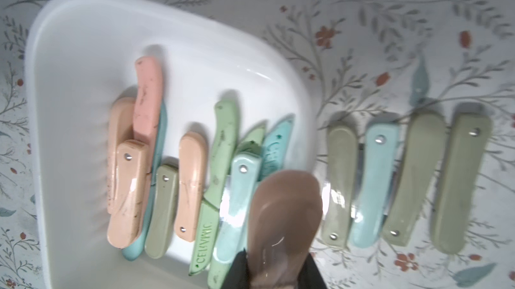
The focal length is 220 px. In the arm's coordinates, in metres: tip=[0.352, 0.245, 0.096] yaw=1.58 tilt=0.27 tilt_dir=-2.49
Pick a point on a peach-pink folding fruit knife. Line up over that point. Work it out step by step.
Peach-pink folding fruit knife: at (282, 229)
Going straight down, the gripper lands at: (277, 264)
Error right in the picture ≈ 0.004 m
Error up in the picture ≈ 0.028 m
Picture right, in the arm's axes = (cos(yaw), sin(yaw)) = (cos(1.58), sin(1.58)) = (-0.009, 1.000)
Picture up, in the arm's axes = (-sin(yaw), cos(yaw)) = (-1.000, -0.009)
Move = error right × picture right + error up × picture up = 0.004 × (-0.009, 1.000) + 0.028 × (-1.000, -0.009) = (-0.028, 0.004) m
New position = tip + move = (0.352, 0.245) + (-0.028, 0.004) = (0.324, 0.249) m
Distance to move = √((-0.028)² + 0.004²) = 0.028 m
Lined up to begin with (within 0.02 m)? 0.028 ≥ 0.02, so no
